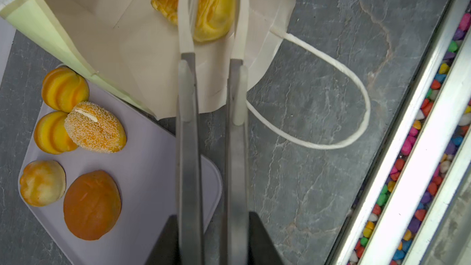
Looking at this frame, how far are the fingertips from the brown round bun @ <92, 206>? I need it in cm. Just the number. 30.0
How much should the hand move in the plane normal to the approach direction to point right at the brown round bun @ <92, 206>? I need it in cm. left: 16.5, then down: 18.7
